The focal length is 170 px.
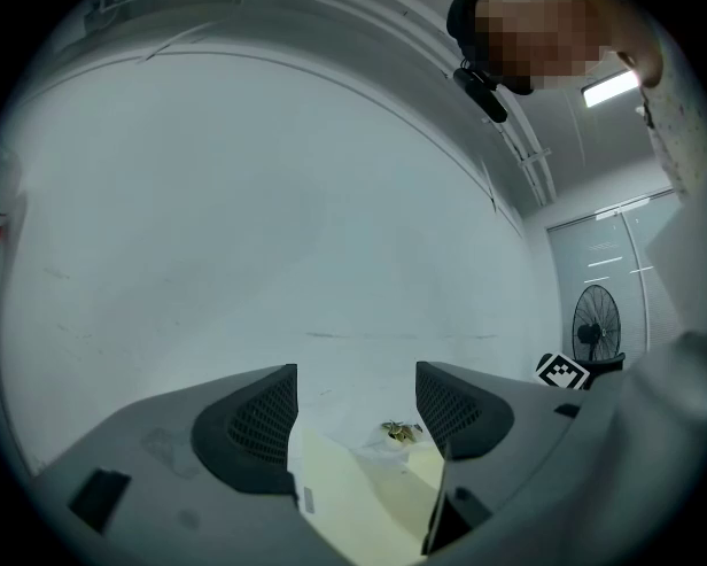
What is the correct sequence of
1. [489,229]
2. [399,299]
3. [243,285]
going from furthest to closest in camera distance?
[489,229], [399,299], [243,285]

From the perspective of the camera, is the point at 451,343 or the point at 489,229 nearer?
the point at 451,343

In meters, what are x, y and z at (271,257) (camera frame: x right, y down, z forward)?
(-0.174, -0.053, 0.345)

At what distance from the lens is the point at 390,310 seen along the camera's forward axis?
0.462m

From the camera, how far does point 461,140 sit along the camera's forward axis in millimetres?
1190

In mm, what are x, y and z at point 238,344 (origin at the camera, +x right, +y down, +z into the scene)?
(-222, 120, 290)

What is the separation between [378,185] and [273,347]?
54.8 centimetres

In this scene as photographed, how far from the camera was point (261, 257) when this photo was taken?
0.335 metres

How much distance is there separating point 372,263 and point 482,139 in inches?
94.41

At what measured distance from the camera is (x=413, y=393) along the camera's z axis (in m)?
0.455

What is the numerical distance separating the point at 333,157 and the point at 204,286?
48.4 centimetres

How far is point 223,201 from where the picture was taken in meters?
0.308

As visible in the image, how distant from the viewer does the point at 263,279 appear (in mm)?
332

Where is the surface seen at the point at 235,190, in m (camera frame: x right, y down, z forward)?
(-0.269, -0.211, 0.323)

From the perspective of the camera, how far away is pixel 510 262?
3.468 ft

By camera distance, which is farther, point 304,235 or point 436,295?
point 436,295

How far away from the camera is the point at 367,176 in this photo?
507 mm

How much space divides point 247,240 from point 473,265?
0.885 metres

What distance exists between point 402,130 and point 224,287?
3.240 ft

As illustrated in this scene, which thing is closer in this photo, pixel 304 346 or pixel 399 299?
pixel 304 346

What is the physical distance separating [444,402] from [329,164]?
22.36 inches

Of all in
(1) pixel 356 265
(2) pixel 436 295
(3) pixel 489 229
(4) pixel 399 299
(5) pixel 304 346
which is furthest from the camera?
(3) pixel 489 229

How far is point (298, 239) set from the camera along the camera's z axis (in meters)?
0.379
